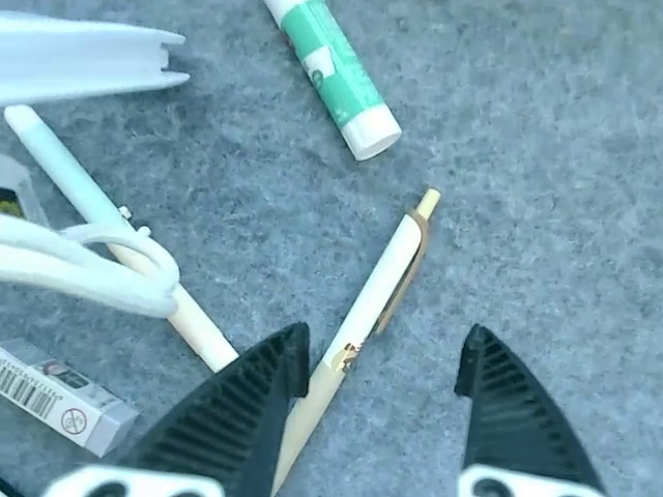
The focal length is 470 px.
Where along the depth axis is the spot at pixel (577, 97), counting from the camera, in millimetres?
roughly 185mm
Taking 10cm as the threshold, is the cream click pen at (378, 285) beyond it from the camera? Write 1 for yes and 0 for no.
1
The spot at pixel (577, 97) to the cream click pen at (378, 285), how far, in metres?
roughly 0.108m
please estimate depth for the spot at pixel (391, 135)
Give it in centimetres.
roughly 17.3cm
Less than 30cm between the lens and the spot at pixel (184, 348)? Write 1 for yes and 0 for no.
1
